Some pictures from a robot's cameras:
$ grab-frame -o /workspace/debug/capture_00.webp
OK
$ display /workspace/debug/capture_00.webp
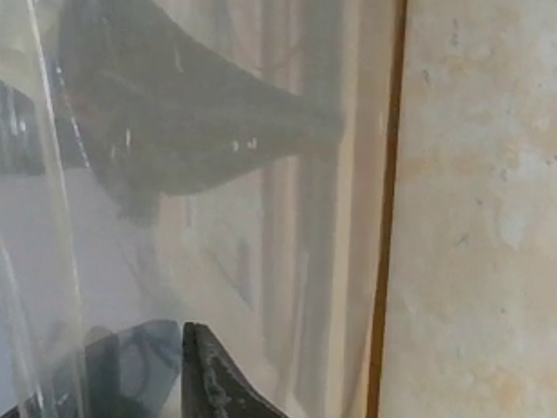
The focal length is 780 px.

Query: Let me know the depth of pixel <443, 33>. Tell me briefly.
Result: The z-distance from the camera to pixel <443, 33> is 32.1 cm.
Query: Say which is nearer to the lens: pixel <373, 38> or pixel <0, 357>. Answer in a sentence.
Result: Between pixel <373, 38> and pixel <0, 357>, the one closer to the camera is pixel <373, 38>.
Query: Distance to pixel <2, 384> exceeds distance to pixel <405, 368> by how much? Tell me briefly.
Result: The extra depth of pixel <2, 384> over pixel <405, 368> is 49.7 cm.
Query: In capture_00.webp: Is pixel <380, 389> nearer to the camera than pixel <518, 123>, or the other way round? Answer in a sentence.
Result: Comparing pixel <518, 123> with pixel <380, 389>, the nearer to the camera is pixel <518, 123>.
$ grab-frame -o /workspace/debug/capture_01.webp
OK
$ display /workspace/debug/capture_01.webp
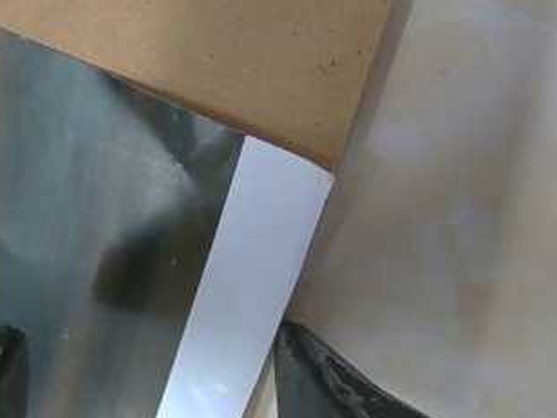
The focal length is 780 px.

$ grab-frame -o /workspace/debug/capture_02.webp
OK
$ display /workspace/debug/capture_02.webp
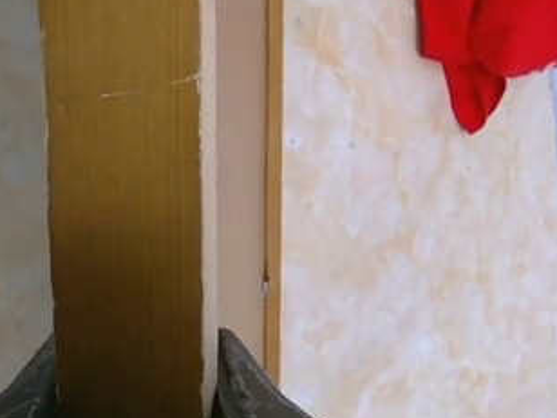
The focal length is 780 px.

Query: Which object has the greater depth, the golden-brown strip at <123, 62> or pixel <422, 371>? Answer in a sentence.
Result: Between the golden-brown strip at <123, 62> and pixel <422, 371>, the greater distance from the camera belongs to pixel <422, 371>.
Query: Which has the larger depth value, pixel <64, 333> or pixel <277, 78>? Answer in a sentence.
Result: Measured from the camera, the farther of pixel <64, 333> and pixel <277, 78> is pixel <277, 78>.
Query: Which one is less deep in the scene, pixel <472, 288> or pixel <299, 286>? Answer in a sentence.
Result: Measured from the camera, the closer of pixel <472, 288> and pixel <299, 286> is pixel <299, 286>.
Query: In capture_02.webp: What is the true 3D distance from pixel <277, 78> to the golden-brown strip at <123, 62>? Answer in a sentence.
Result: The real-world distance between pixel <277, 78> and the golden-brown strip at <123, 62> is approximately 34.2 cm.
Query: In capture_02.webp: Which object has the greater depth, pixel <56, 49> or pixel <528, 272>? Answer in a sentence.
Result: Seen from the camera, of pixel <56, 49> and pixel <528, 272> the further one is pixel <528, 272>.
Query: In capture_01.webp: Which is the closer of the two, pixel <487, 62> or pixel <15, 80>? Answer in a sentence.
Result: Comparing pixel <487, 62> and pixel <15, 80>, the smaller distance from the camera belongs to pixel <487, 62>.
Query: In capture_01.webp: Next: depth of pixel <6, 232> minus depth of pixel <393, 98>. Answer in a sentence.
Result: Compared with pixel <393, 98>, pixel <6, 232> is farther from the lens by 3.0 cm.
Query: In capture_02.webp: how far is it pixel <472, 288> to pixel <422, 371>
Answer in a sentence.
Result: The vector from pixel <472, 288> to pixel <422, 371> has a length of 8.1 cm.
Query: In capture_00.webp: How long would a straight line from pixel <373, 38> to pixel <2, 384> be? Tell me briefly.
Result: The Euclidean distance from pixel <373, 38> to pixel <2, 384> measures 69.8 cm.
